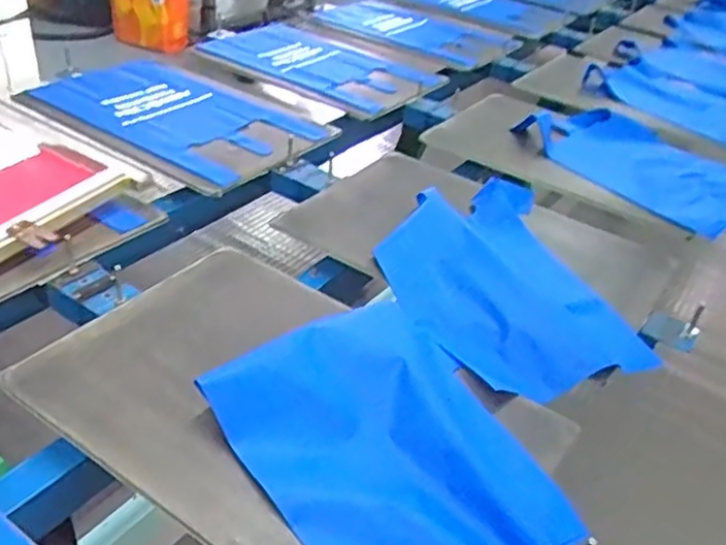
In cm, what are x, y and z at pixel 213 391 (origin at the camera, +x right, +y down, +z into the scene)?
(-17.4, 13.9, 81.0)

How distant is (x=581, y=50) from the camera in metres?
2.353

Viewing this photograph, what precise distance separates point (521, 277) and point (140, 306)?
577mm

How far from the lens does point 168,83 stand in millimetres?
1621

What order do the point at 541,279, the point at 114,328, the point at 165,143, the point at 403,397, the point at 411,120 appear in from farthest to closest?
1. the point at 411,120
2. the point at 165,143
3. the point at 541,279
4. the point at 114,328
5. the point at 403,397

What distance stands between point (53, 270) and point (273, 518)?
535 mm

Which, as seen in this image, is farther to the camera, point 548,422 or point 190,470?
point 548,422

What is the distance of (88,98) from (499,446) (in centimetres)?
122.5

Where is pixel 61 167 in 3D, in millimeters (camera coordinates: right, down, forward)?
(-523, -182, 1203)

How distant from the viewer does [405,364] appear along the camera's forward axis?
34.89 inches

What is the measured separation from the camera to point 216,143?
142.6cm

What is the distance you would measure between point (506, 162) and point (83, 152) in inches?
35.46

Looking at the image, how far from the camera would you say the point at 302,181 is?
1.355 m

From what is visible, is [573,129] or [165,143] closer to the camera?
[165,143]

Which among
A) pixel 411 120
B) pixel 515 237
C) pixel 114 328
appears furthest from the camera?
pixel 411 120

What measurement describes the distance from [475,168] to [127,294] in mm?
922

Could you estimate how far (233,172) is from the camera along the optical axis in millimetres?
1362

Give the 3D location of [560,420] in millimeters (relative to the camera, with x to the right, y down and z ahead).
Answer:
(256, 192, 898)

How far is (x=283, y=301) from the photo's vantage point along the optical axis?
1.009 meters

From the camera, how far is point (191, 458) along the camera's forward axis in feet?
2.559

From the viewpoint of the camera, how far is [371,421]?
82.8 cm

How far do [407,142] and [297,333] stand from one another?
964 millimetres
